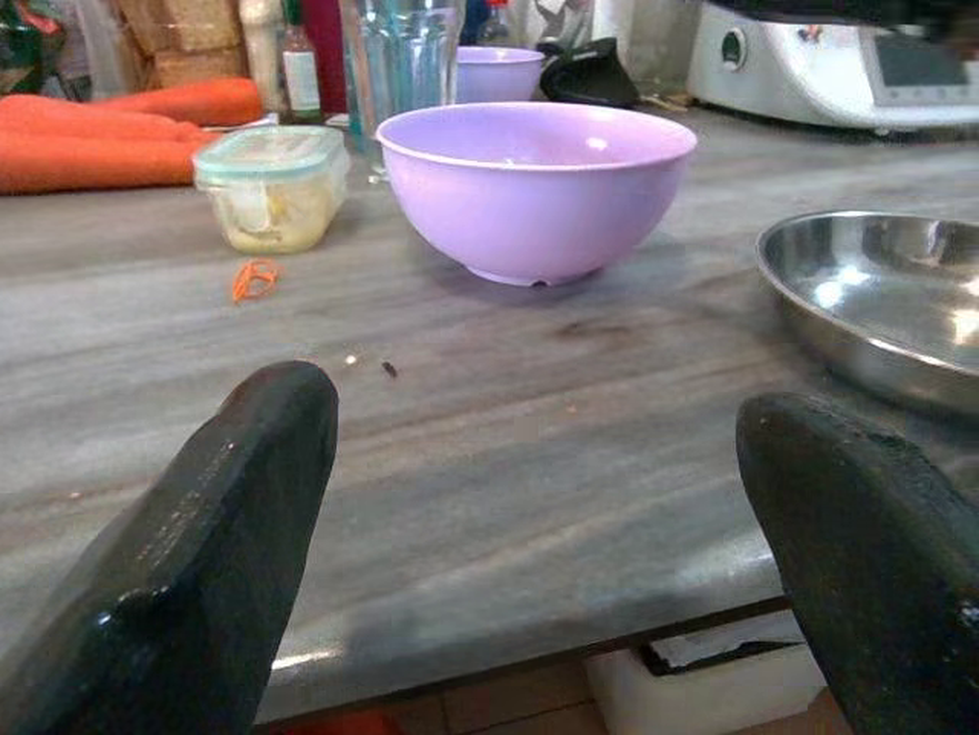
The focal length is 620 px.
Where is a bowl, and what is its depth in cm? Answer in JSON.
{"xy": [536, 186], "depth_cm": 22.1}
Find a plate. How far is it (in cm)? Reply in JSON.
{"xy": [871, 300], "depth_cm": 25.7}
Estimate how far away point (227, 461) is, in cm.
6.9
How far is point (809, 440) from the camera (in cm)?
8.2
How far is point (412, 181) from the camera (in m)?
0.246
